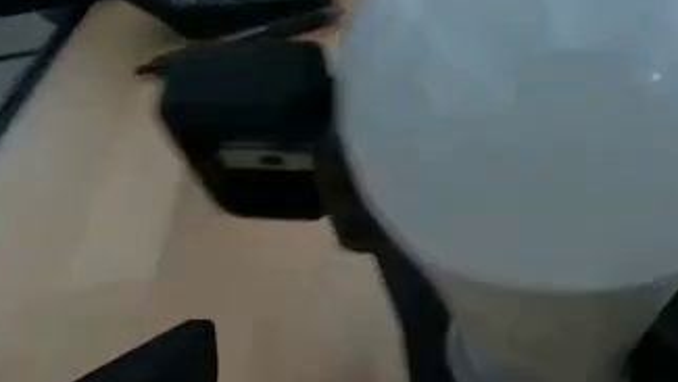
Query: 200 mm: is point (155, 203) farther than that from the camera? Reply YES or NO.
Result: YES
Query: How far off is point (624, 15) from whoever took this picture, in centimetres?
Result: It's roughly 6.3 cm from the lens.
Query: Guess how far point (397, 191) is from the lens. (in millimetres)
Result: Approximately 71 mm.
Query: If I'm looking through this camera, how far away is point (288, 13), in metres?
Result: About 0.463 m.
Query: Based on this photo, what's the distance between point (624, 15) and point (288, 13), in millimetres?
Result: About 417 mm, straight-line.
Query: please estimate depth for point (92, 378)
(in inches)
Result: The depth is 3.2 in.
